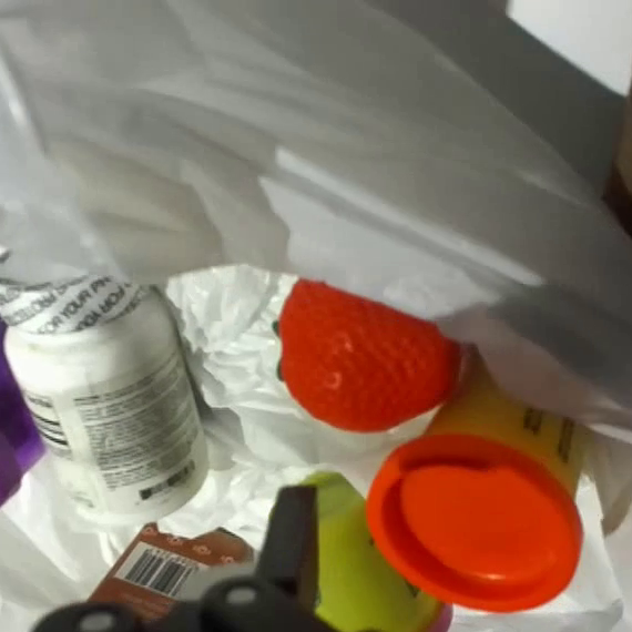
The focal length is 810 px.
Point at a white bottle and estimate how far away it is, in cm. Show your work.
Position in the image: (93, 339)
Edges: (31, 413), (187, 370)
Apparent size = √((187 − 31)² + (413 − 370)²) = 162 px
Physical size ≈ 4.4 cm
Distance = focal length × physical size ÷ apparent size = 810 × 4.4 ÷ 162 = 22.0 cm
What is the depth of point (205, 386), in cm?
24.5
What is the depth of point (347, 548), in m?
0.23
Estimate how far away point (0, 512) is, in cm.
31.1
